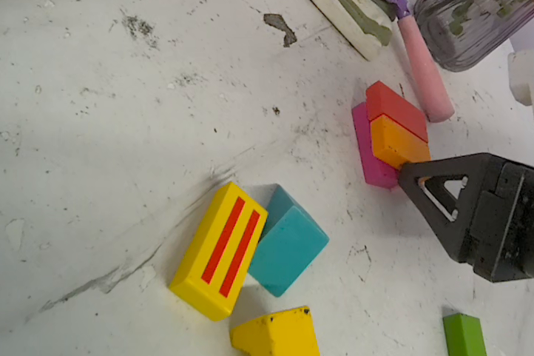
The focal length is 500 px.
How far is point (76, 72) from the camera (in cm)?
24.0
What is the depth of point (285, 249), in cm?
26.8
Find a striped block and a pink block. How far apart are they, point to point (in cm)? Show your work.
Striped block: pixel (212, 271), depth: about 23.2 cm
Pink block: pixel (380, 172), depth: about 37.0 cm
Offset in the image plane: about 9.4 cm
Depth offset = 37.0 - 23.2 = 13.8 cm
Total distance = sqrt(offset in the image plane^2 + depth offset^2) = sqrt(9.4^2 + 13.8^2) = 16.7 cm
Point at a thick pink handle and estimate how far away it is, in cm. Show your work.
Pixel: (434, 98)
Edges: (402, 18), (443, 120)
Apparent size = sqrt((443 - 402)^2 + (120 - 18)^2) = 110 px
Real size: about 10.2 cm
Distance = focal length * real size / apparent size = 500 * 10.2 / 110 = 46.4 cm
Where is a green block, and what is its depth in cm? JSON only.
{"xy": [464, 326], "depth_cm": 36.5}
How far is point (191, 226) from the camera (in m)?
0.251
